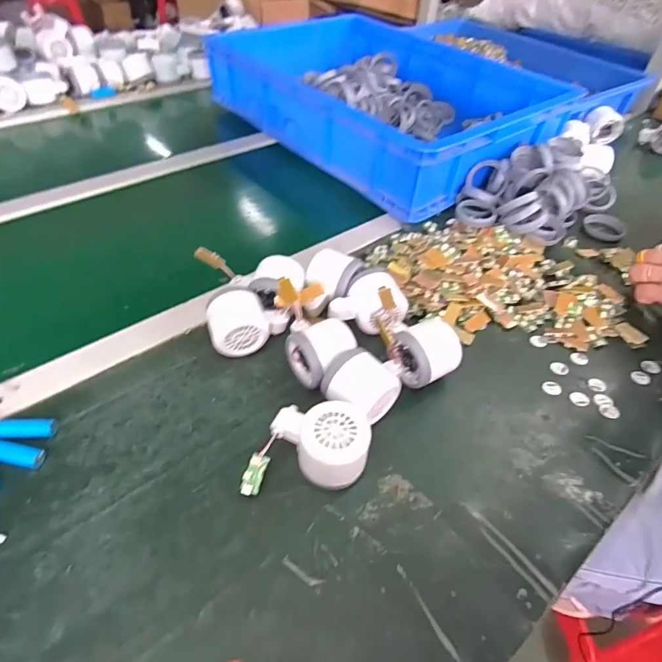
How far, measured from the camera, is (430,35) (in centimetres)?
110.1

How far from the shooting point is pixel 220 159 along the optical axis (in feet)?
2.580

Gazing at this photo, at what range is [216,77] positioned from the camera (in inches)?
34.35

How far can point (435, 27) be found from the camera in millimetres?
1131

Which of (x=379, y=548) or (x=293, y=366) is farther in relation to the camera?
(x=293, y=366)

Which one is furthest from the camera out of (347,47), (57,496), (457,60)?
(347,47)

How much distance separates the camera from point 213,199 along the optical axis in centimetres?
80.3

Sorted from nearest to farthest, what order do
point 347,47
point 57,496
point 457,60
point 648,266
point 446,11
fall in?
point 57,496, point 648,266, point 457,60, point 347,47, point 446,11

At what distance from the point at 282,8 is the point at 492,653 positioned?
1.341 m

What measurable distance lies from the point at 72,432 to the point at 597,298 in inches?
23.65

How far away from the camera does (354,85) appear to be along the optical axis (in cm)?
80.8

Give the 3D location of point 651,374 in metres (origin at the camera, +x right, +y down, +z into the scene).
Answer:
(0.345, 0.046, 0.478)

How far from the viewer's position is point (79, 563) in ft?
1.089

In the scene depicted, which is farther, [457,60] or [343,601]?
[457,60]

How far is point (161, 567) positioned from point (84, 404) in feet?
0.581

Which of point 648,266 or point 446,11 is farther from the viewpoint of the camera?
point 446,11

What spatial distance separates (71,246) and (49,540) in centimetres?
53.4

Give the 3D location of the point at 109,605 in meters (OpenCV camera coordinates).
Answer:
(-0.158, 0.196, 0.315)

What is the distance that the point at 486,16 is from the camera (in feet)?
3.921

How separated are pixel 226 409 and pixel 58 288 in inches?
19.40

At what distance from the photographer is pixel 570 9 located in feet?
3.479

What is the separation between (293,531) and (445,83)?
2.962ft

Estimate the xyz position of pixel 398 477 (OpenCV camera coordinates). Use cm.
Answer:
(6.0, 12.9, 39.2)
